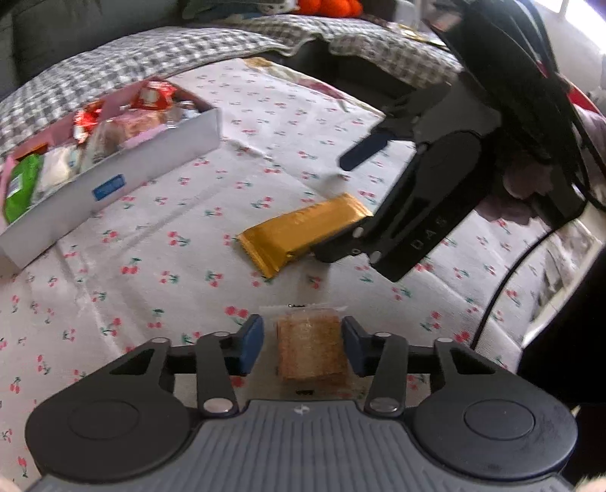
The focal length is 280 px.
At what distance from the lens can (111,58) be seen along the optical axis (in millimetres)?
318

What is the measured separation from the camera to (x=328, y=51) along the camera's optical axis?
1.877 ft

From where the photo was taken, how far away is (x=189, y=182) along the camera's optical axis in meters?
0.233

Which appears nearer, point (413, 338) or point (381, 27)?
point (413, 338)

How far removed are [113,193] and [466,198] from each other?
0.865ft

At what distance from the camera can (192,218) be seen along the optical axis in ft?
0.683

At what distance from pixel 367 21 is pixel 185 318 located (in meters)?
1.086

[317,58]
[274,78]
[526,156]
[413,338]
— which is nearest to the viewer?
[526,156]

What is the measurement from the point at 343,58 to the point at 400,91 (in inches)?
6.47

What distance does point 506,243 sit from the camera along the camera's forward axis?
221 millimetres

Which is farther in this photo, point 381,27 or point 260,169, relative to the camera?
point 381,27

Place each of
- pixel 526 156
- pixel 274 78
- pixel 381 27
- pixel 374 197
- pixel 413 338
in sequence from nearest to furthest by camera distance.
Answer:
pixel 526 156 < pixel 413 338 < pixel 374 197 < pixel 274 78 < pixel 381 27

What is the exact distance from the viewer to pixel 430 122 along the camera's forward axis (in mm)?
150

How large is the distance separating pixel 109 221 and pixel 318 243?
6.98 inches

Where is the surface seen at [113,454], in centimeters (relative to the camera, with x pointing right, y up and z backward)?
(-3.8, -4.0, -3.7)

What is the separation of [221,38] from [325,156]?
41.5cm

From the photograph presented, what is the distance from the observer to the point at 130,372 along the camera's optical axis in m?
0.075

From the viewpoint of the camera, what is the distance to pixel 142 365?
0.081 meters

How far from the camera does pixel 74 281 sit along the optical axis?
16.7 cm

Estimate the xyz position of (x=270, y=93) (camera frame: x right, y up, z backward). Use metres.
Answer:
(-0.042, 0.236, -0.356)

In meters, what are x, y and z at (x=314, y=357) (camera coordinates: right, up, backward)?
(0.007, -0.048, -0.130)

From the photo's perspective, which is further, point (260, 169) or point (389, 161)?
point (389, 161)

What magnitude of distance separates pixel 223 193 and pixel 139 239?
0.080 meters
